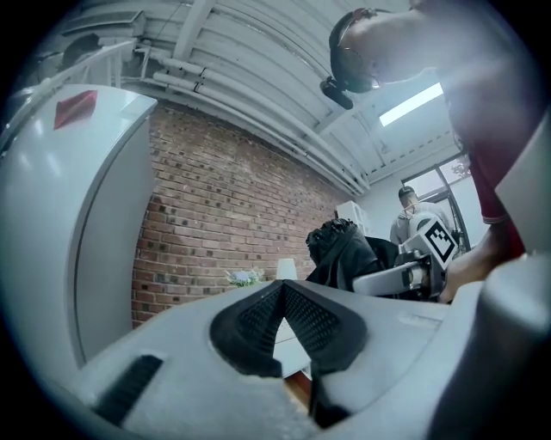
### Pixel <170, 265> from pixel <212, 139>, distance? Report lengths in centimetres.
109.5 cm

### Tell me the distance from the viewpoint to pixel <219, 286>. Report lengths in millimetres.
742 mm

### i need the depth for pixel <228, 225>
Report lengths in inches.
35.8 in

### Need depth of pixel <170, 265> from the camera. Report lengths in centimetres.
60.9 cm

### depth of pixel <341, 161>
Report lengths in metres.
1.777 m

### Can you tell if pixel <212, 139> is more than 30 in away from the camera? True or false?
true

